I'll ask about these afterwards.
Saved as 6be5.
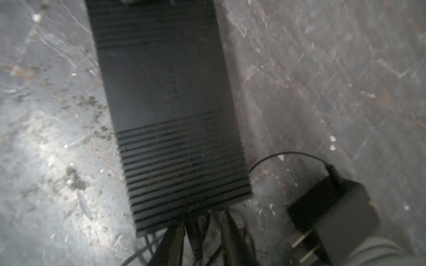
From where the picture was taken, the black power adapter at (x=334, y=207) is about 10.2 cm away.
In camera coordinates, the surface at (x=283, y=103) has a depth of 12.3 cm.
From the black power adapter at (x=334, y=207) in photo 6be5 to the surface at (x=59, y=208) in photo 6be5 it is 17.8 cm.
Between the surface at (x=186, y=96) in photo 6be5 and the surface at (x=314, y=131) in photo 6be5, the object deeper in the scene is the surface at (x=314, y=131) in photo 6be5.
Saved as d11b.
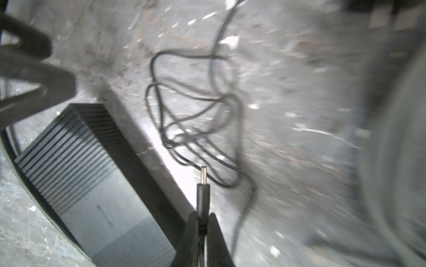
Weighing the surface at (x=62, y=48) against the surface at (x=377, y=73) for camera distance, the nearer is the surface at (x=377, y=73).
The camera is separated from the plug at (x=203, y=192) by 8.5 cm.
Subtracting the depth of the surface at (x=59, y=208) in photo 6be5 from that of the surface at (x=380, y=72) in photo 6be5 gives 5.2 cm.
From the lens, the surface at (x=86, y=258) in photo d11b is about 14.8 cm away.
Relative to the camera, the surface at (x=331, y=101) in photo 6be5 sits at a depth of 13.2 cm.
